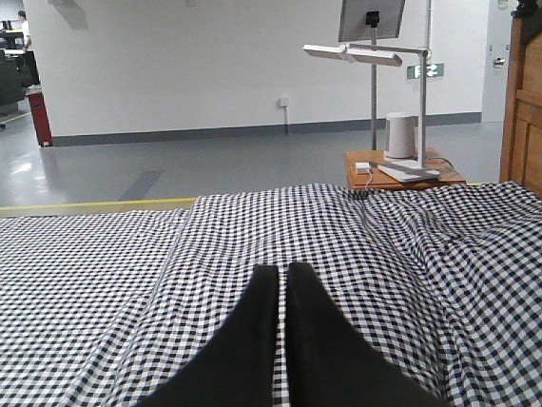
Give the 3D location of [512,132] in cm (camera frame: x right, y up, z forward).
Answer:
(74.5, 21.8, 143.0)

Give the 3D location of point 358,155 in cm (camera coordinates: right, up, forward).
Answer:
(37.1, 20.4, 198.2)

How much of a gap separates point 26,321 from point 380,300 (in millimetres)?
711

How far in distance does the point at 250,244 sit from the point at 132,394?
48.9 centimetres

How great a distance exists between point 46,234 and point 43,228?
5.6cm

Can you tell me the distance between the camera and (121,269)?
45.92 inches

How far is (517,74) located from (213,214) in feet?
3.171

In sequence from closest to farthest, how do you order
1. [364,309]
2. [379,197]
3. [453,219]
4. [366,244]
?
[364,309]
[366,244]
[453,219]
[379,197]

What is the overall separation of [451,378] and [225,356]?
0.733 meters

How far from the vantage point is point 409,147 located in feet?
6.053

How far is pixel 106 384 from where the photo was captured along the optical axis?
0.803 m

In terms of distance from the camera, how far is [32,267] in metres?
1.210

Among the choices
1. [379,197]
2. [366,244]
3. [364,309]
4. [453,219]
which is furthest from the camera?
[379,197]

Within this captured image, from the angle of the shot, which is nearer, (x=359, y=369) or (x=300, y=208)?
(x=359, y=369)

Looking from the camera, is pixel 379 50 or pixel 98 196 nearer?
pixel 379 50

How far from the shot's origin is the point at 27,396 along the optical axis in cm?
78.7

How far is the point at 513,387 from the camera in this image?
674 millimetres

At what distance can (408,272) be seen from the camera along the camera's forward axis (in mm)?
961

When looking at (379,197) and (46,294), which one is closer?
(46,294)

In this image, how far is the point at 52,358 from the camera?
871mm

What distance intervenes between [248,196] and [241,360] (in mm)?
1326

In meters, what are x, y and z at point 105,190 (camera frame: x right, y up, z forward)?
(-1.166, 0.092, 3.352)

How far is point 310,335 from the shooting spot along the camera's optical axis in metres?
0.084
